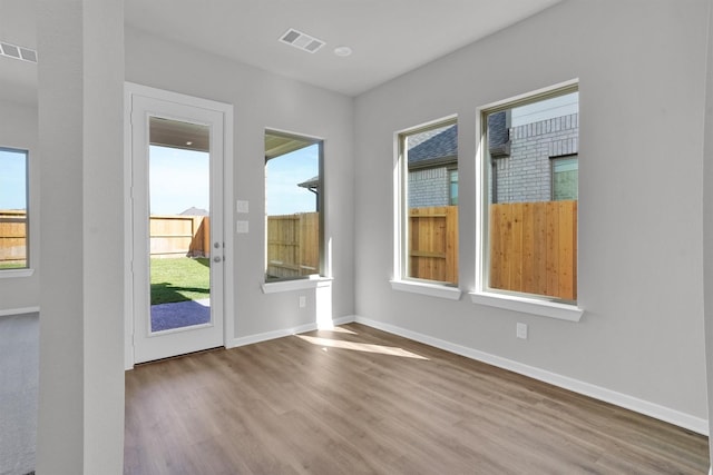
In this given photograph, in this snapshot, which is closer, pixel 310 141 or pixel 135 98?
pixel 135 98

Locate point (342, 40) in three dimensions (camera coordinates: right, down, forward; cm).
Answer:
(-12, -174, 316)

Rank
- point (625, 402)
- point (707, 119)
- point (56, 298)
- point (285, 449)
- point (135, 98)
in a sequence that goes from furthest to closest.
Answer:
point (135, 98)
point (625, 402)
point (285, 449)
point (56, 298)
point (707, 119)

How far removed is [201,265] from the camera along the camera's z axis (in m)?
3.37

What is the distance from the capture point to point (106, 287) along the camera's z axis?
93cm

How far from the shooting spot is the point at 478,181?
10.6 feet

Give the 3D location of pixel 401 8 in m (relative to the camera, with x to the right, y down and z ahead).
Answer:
(0.34, -1.74, 2.72)

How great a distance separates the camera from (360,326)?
4293 mm

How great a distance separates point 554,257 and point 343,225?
2360 millimetres

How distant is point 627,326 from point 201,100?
151 inches

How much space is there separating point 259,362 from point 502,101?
10.1ft

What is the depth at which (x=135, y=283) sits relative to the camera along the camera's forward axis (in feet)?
9.91

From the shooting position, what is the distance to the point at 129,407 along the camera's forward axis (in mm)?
2355

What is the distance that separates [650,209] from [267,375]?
2938mm

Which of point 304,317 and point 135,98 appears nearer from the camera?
point 135,98

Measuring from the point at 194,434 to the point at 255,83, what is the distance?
3.17 m

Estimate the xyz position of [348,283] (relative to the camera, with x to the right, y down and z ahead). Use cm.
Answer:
(-10, 57, 449)

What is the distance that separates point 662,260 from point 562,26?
1788 millimetres

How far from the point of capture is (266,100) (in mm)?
3770

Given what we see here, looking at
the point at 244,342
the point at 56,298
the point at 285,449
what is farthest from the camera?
the point at 244,342

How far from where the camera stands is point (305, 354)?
3.35 meters

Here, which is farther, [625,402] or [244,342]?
[244,342]

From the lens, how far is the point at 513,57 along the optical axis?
115 inches
